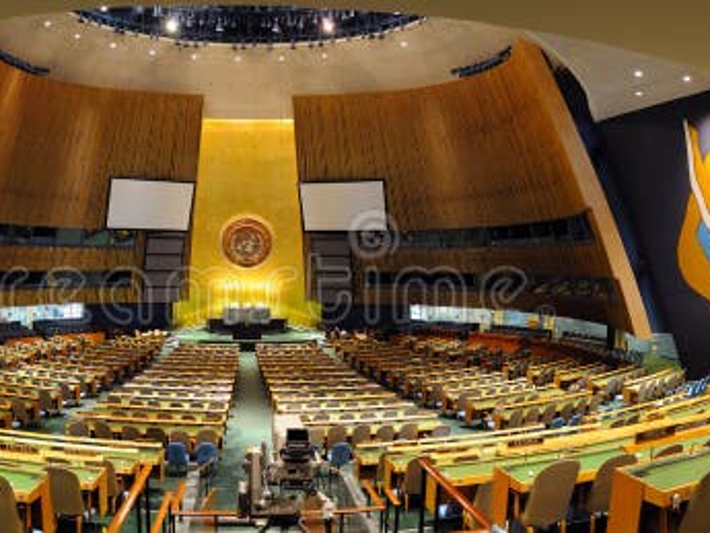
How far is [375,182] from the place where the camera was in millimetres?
25109

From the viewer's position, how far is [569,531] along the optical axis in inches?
210

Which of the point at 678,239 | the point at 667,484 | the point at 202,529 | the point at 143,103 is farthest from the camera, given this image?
the point at 143,103

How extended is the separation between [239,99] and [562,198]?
12938mm

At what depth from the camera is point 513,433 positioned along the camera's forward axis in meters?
9.55

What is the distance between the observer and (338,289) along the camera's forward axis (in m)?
28.6

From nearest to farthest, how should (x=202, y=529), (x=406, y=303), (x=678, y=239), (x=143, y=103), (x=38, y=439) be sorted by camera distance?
(x=202, y=529)
(x=38, y=439)
(x=678, y=239)
(x=143, y=103)
(x=406, y=303)

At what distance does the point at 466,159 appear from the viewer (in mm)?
22930

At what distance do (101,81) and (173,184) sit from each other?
15.7 ft

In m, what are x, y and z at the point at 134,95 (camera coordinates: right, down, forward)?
(-7.90, -6.10, 21.79)

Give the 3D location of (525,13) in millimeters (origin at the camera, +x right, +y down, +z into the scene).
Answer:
(1183, -1833, 4918)

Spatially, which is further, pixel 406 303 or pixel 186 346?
pixel 406 303

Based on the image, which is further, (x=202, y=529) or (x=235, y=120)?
(x=235, y=120)

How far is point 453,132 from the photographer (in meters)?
22.6

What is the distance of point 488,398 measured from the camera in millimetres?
13391

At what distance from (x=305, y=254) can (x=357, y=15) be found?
418 inches

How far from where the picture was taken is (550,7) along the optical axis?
15.8ft

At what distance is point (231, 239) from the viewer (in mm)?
31502

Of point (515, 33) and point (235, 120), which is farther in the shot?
point (235, 120)

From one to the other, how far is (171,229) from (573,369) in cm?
1585

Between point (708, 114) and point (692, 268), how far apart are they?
3789mm

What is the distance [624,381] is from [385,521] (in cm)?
1130

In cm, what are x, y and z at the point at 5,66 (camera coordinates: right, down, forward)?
(-1038, -594, 1749)
